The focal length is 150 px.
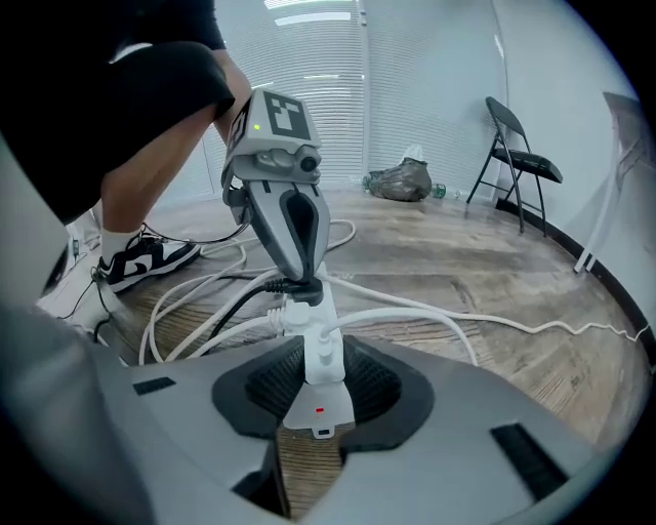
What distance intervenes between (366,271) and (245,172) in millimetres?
232

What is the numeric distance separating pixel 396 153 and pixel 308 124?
3.132 feet

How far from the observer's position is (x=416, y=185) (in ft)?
2.113

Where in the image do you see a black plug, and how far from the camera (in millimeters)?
(298, 293), 156 millimeters

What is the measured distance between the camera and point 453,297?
0.666 ft

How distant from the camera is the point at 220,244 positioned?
37.4 centimetres

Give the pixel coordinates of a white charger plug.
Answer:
(322, 351)

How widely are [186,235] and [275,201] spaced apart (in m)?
0.562

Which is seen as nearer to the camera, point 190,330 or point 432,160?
point 190,330

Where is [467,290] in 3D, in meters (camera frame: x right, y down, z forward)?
(0.251, 0.056, 0.211)

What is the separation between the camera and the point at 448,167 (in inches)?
31.41

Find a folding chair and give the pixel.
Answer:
[518,163]

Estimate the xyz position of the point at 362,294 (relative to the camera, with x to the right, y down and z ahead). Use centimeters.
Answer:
(5.6, 5.4, 22.5)

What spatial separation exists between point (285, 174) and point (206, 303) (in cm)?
23.7

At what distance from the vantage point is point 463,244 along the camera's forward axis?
34.0cm

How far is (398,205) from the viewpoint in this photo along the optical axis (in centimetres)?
62.1

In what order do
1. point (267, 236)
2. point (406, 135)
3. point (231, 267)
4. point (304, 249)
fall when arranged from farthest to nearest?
1. point (406, 135)
2. point (231, 267)
3. point (304, 249)
4. point (267, 236)

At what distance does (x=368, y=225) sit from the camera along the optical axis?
0.437 m

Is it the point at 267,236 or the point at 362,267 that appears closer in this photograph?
the point at 267,236

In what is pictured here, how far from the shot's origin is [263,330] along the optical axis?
0.589 ft
